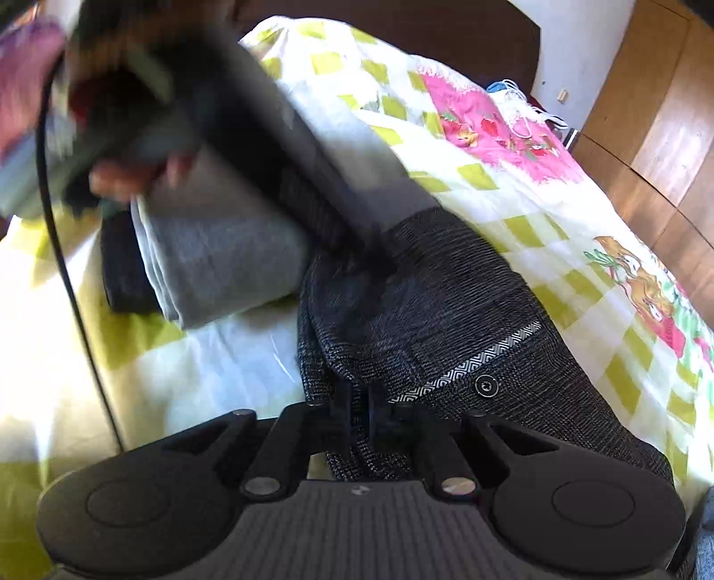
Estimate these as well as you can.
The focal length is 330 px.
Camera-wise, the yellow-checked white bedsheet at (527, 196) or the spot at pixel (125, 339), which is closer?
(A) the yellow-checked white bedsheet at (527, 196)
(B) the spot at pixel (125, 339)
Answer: (B) the spot at pixel (125, 339)
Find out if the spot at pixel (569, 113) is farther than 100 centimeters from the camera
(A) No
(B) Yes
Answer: (B) Yes
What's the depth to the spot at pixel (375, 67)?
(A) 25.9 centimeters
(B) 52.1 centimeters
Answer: (B) 52.1 centimeters
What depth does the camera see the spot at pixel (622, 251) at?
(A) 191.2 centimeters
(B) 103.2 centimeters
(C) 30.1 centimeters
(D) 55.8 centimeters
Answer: (D) 55.8 centimeters
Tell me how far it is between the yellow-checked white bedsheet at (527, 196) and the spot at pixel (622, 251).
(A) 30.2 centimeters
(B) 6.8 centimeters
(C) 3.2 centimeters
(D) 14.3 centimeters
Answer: (A) 30.2 centimeters
